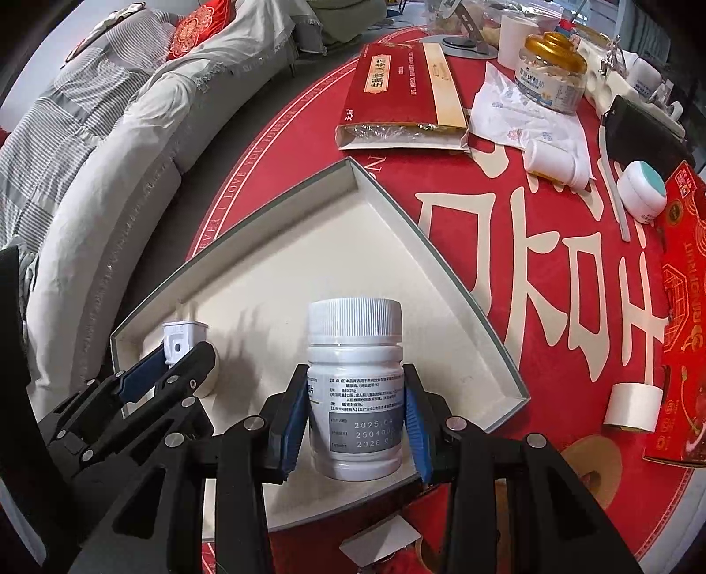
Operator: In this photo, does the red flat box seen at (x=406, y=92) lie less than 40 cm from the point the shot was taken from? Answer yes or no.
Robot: Yes.
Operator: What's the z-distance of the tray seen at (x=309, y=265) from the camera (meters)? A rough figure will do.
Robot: About 0.20 m.
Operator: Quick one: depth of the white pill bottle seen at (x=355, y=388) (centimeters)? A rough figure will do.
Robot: About 9 cm.
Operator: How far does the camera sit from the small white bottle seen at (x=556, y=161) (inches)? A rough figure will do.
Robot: About 7 in.
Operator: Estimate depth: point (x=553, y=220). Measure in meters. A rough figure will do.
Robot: About 0.18 m.
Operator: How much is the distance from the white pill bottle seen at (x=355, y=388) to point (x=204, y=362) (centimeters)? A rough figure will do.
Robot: About 10 cm.
